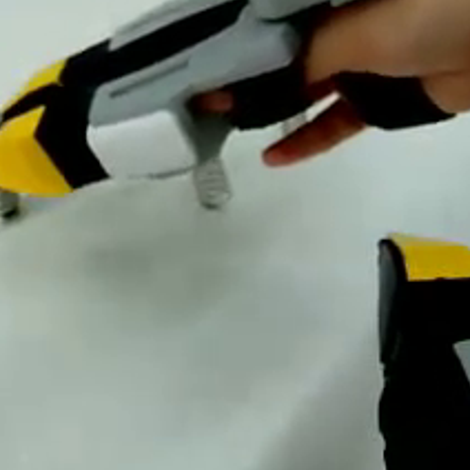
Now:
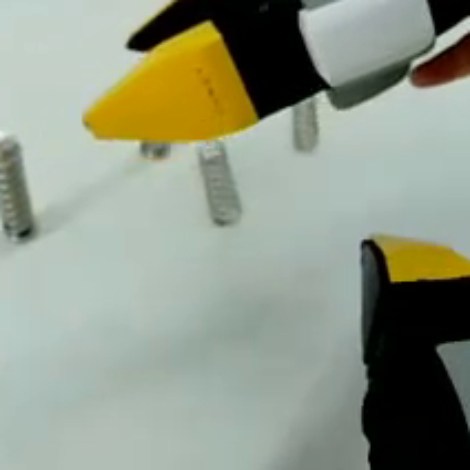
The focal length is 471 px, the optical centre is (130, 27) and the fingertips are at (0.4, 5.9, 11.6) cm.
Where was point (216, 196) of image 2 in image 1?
[204, 180]
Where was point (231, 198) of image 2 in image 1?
[220, 182]
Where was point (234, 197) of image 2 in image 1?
[223, 182]
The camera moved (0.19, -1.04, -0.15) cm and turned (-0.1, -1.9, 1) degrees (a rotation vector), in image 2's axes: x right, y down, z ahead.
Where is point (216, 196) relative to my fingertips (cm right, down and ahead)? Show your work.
In image 1: (204, 180)
Lens distortion: too large to triangulate
Depth by eye ≈ 22.6 cm
Right of the camera ≈ 4.3 cm
Down from the camera ≈ 8.6 cm
From the fingertips = (right, down, depth) − fingertips = (4.3, 8.6, 22.6) − (0.4, 5.9, 11.6) = (3.9, 2.7, 11.0) cm
If I closed now, would that point be between the fingertips? no
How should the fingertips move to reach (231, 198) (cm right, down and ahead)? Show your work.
In image 1: (220, 182)
Lens distortion: too large to triangulate
Depth by eye ≈ 22.3 cm
Right of the camera ≈ 5.1 cm
Down from the camera ≈ 8.6 cm
From the fingertips = (right, down, depth) − fingertips = (5.1, 8.6, 22.3) − (0.4, 5.9, 11.6) = (4.7, 2.7, 10.7) cm
If I closed now, would that point be between the fingertips? no
